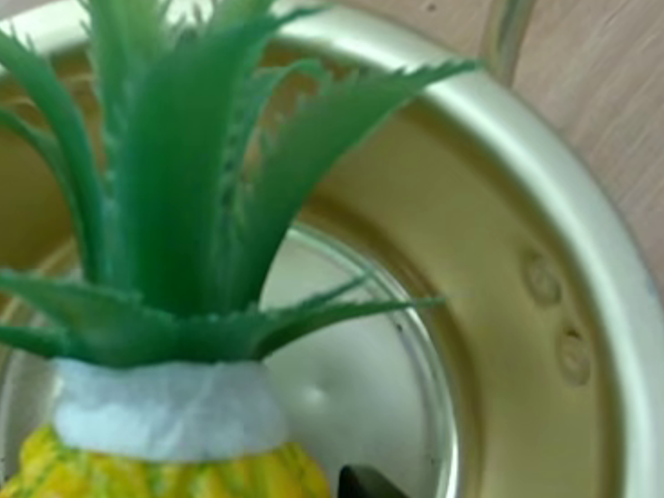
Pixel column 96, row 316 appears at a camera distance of 8 centimetres.
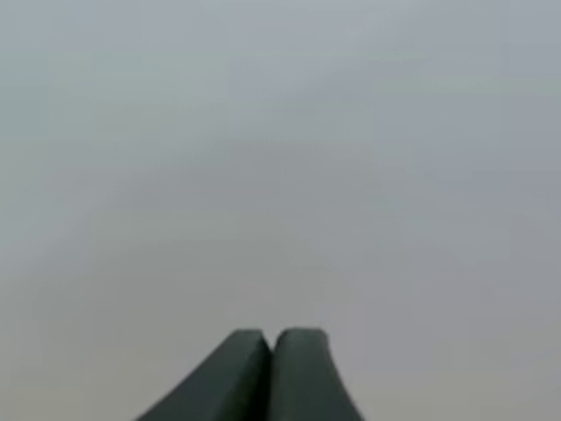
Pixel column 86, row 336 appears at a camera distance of 50 centimetres.
